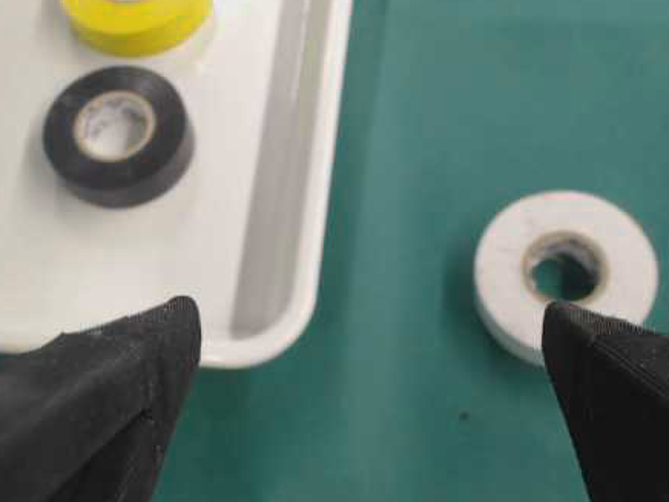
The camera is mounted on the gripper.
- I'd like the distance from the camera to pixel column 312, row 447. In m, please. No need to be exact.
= 0.41
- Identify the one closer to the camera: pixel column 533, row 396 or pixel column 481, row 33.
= pixel column 533, row 396
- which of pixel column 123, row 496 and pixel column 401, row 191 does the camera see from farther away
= pixel column 401, row 191
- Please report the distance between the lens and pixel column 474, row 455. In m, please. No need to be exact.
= 0.41
